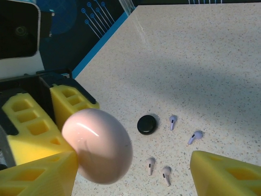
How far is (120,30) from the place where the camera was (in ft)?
2.271

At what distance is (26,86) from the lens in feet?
0.434

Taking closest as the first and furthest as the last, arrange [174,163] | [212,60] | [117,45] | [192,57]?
[174,163]
[212,60]
[192,57]
[117,45]

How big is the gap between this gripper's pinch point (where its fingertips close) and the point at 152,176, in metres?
0.267

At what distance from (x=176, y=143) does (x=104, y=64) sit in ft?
1.344

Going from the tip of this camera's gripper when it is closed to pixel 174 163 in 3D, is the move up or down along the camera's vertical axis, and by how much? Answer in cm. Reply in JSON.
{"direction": "down", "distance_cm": 9.3}

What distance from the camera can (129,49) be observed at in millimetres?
589

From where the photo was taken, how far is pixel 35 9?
0.109 m

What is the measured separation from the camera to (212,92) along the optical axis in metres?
0.359

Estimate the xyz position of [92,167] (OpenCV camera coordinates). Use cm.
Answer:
(-2.2, 3.8, 9.0)

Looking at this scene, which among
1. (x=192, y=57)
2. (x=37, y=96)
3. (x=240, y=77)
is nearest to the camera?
(x=37, y=96)

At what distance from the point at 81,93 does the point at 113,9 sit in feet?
2.433

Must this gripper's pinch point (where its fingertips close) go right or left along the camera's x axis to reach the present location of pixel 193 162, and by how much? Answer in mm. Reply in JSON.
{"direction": "right", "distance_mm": 34}

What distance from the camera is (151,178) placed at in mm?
325

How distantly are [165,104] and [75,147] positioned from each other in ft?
1.076

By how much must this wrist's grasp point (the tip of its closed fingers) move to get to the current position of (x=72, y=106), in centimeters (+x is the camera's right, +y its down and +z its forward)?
(-4.7, -2.9, 3.0)

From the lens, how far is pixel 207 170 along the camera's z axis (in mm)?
74

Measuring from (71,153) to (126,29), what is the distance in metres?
0.670

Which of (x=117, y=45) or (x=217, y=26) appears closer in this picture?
(x=217, y=26)

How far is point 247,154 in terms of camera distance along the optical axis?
0.271 meters

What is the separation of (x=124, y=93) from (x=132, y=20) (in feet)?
1.253

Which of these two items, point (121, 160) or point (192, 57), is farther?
point (192, 57)

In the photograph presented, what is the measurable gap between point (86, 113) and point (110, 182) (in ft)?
0.137

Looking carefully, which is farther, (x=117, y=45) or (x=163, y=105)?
(x=117, y=45)

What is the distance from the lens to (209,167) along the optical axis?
7.2 cm

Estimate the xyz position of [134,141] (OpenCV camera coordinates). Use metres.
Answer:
(0.007, 0.102, 0.386)

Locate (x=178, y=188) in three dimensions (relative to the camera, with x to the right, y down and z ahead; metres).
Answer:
(0.088, 0.164, 0.293)
